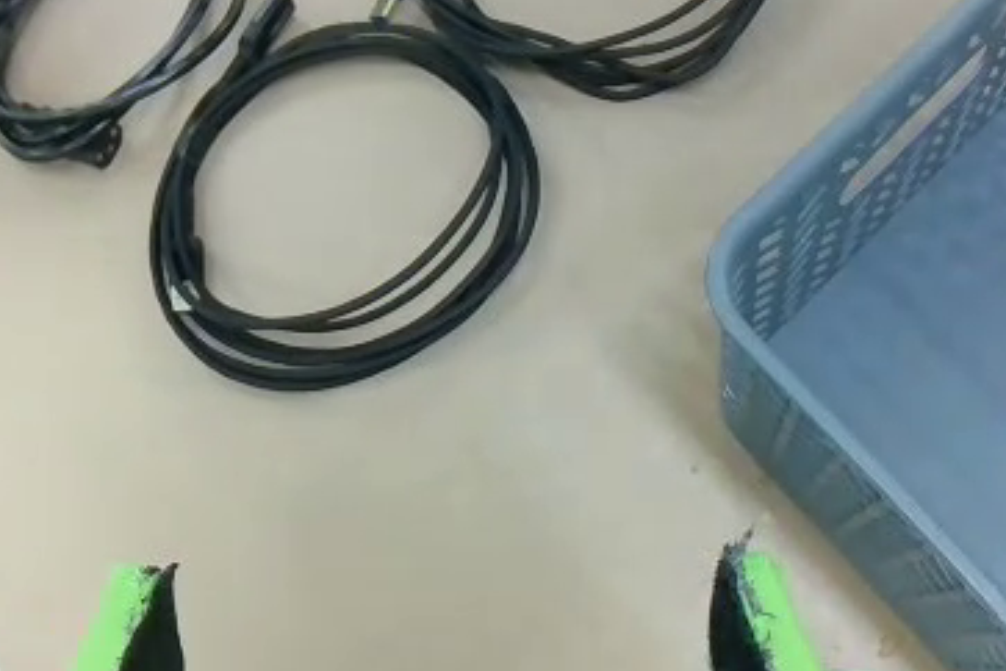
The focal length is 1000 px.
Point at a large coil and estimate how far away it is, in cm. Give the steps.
Location: (347, 195)
Edges: (228, 376), (449, 44)
Apparent span = √((449 - 228)² + (376 - 44)²) = 399 px
Real span ≈ 17.2 cm
Depth = focal length · real span / apparent span = 1000 · 17.2 / 399 = 43.1 cm
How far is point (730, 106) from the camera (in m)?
0.408
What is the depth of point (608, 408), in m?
0.376
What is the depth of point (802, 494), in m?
0.321
